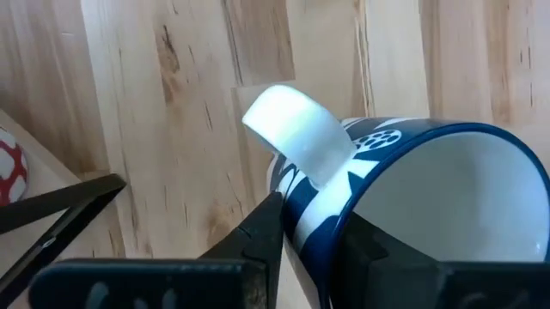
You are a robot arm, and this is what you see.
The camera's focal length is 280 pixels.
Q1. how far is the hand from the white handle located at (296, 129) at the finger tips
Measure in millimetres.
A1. 37 mm

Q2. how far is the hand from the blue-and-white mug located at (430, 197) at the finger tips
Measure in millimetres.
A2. 59 mm

